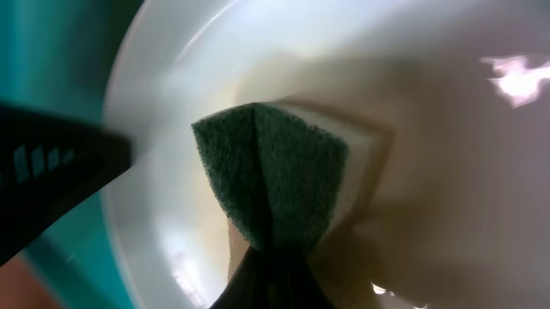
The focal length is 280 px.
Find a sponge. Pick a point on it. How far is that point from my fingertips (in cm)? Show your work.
Where the fingertips would meet: pixel (271, 255), depth ≈ 9.5 cm
Sponge: pixel (289, 158), depth ≈ 8.6 cm
Forward = object depth - fingertip depth = 8.6 - 9.5 = -0.9 cm
Right of the fingertips ≈ 0.5 cm
Down from the fingertips ≈ -3.3 cm
Distance = √(forward² + right² + down²) = √((-0.9)² + 0.5² + (-3.3)²) = 3.5 cm
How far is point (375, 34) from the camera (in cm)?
8.7
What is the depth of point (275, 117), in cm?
8.7
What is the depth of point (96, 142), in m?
0.12
